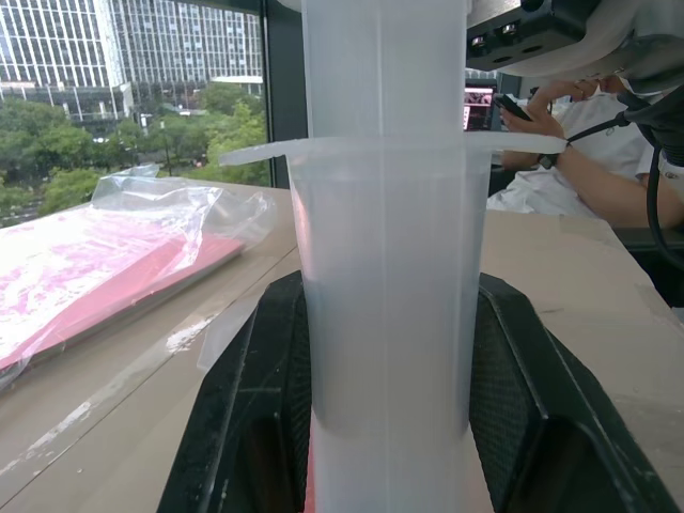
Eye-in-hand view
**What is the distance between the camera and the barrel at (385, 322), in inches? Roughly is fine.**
From the viewpoint of this photo, the barrel at (385, 322) is 3 inches away.

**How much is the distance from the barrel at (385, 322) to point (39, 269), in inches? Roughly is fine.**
The 3D distance between the barrel at (385, 322) and point (39, 269) comes to 15 inches.

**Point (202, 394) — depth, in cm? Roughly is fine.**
Point (202, 394) appears at a camera distance of 6 centimetres.

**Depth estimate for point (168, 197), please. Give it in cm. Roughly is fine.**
Looking through the camera, point (168, 197) is about 50 centimetres away.

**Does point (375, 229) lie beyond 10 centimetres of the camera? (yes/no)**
No.

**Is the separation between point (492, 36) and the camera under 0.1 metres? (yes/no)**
No.

